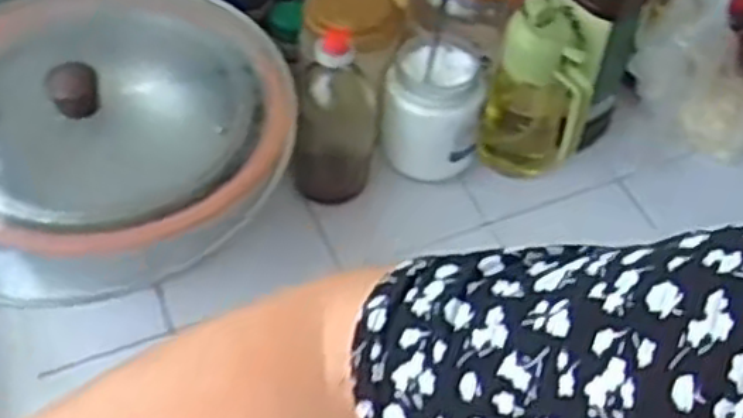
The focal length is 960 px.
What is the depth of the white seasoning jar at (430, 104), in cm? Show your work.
Endpoints: (427, 35), (427, 182)
Physical size ≈ 13.9 cm
Size in the image = 182 − 35 = 147 px
Depth = focal length × physical size ÷ size in the image = 960 × 13.9 ÷ 147 = 90.8 cm
